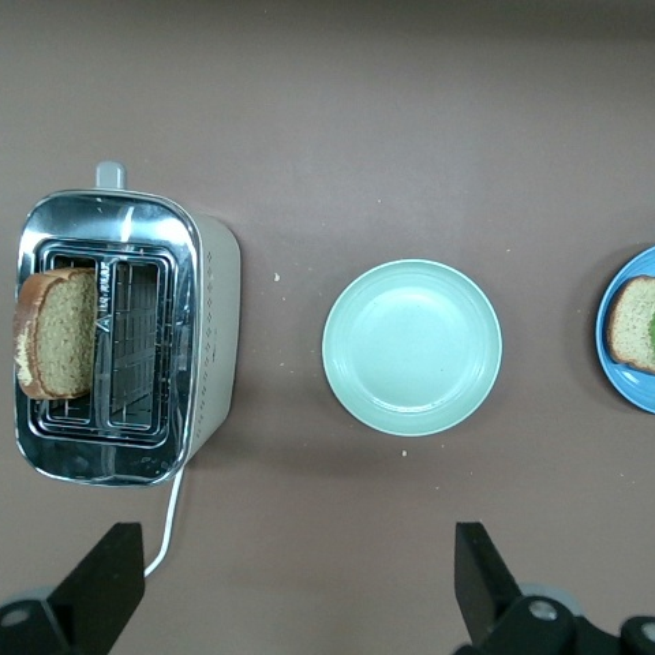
Want the toaster farther from the image centre? Push it from which side, left or right?
=> Right
After the wrist spins the camera 360 degrees about its viewing axis, where does the toaster appear, left or right?
=> Left
